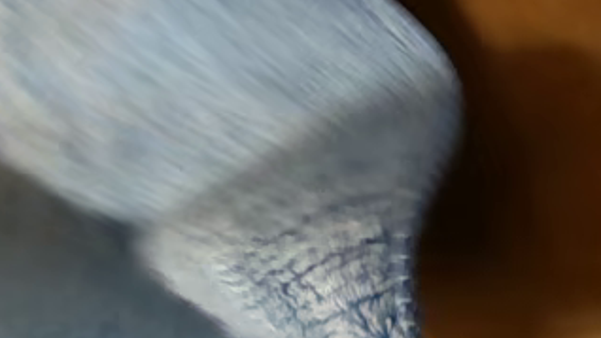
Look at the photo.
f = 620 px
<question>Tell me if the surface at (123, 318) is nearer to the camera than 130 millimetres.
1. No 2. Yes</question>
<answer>1.</answer>
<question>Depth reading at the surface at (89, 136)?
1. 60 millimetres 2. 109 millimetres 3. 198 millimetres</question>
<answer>3.</answer>
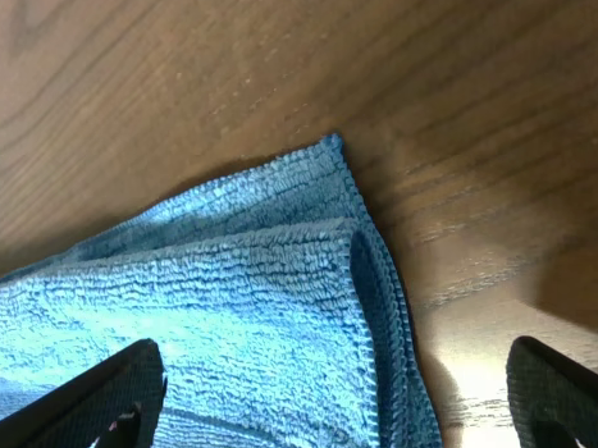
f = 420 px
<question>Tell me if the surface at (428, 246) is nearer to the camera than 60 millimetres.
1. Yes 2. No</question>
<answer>2.</answer>
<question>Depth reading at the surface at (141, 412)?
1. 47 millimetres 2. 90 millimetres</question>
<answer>2.</answer>
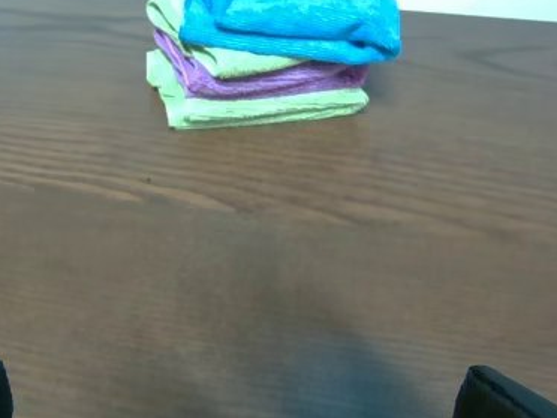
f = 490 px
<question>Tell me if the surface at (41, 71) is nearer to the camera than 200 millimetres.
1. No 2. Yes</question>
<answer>1.</answer>
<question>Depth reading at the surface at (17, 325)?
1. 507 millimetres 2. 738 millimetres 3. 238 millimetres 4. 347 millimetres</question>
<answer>3.</answer>
